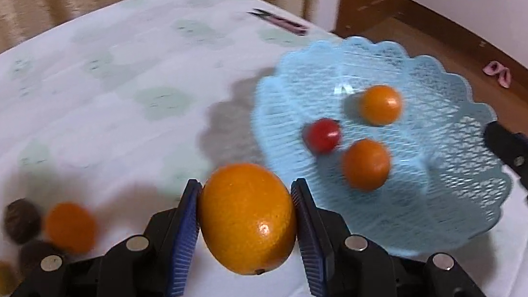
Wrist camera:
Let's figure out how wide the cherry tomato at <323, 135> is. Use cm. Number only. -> 3.1
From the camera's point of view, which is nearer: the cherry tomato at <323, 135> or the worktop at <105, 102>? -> cherry tomato
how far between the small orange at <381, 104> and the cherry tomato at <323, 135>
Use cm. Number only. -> 6.5
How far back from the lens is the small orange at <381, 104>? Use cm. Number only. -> 24.4
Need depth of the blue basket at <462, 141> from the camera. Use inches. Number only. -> 8.5
